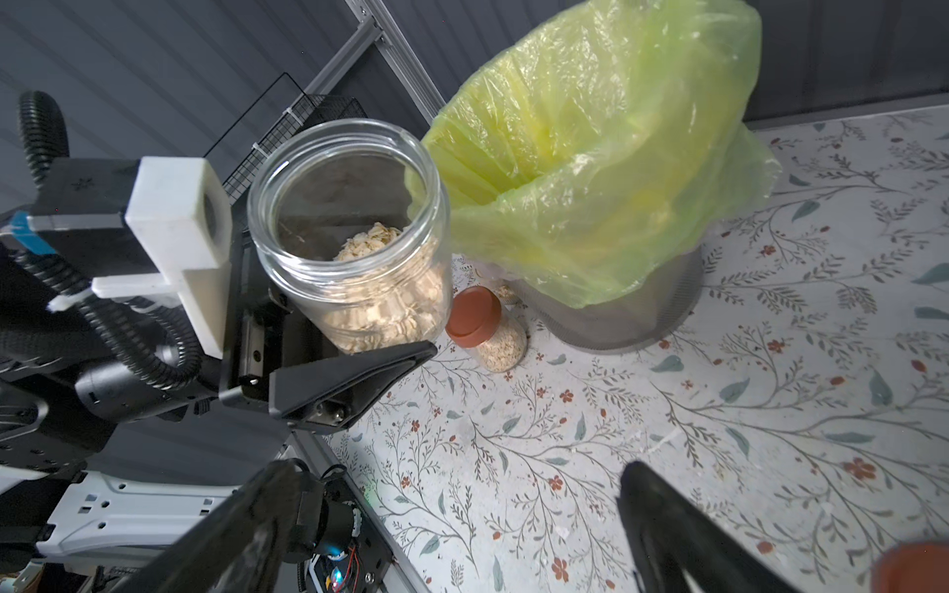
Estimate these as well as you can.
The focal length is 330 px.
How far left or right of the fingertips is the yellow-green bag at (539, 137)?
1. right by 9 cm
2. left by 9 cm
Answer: 1. right by 9 cm
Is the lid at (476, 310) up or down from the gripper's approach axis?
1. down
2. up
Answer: 1. down
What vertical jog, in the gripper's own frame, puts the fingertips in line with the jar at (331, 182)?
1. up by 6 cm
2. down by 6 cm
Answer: 1. up by 6 cm
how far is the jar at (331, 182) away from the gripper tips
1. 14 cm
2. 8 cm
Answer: 1. 14 cm
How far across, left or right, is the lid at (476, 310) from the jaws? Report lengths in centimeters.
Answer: right by 2 cm
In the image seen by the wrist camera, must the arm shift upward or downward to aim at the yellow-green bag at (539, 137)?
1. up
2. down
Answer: 1. up
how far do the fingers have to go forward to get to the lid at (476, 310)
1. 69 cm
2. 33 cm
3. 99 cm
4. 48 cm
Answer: 2. 33 cm
